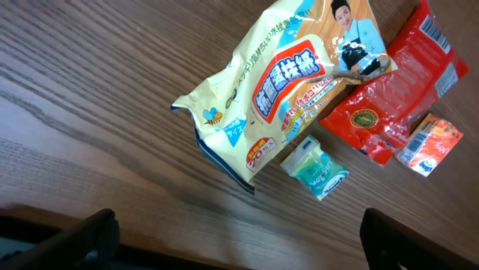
If the frame stays fixed, which way must the picture move to put the orange packet near <436, 135> in the centre, right or left?
=> left
From the camera's view, to which side is the gripper displaced from the red snack packet near <370, 120>, right or left?
=> left
